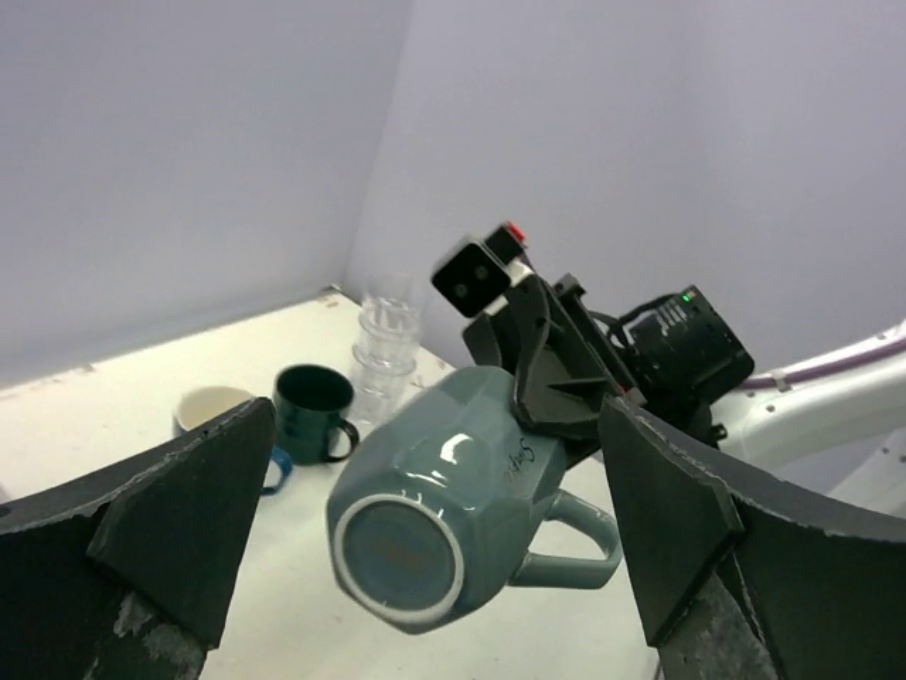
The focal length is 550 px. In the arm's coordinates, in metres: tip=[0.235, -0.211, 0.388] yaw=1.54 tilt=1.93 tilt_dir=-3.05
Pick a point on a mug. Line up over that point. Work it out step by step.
Mug: at (445, 496)
Going straight down, the gripper lands: below the image
Gap right in the image ≈ 0.012 m
Gap up in the image ≈ 0.010 m
Image right, in the arm's axes = (cos(yaw), sin(yaw)) = (cos(1.54), sin(1.54)) = (0.031, 1.000)
Image up, in the arm's axes = (-sin(yaw), cos(yaw)) = (-1.000, 0.031)
Move = gap right × image right + gap up × image up = 0.012 × (0.031, 1.000) + 0.010 × (-1.000, 0.031) = (-0.010, 0.012) m
New position = tip + move = (0.235, -0.211) + (-0.010, 0.012) = (0.225, -0.199) m
Distance to move = √((-0.010)² + 0.012²) = 0.016 m
Lined up before moving (within 0.02 m)? 0.016 < 0.02, so yes
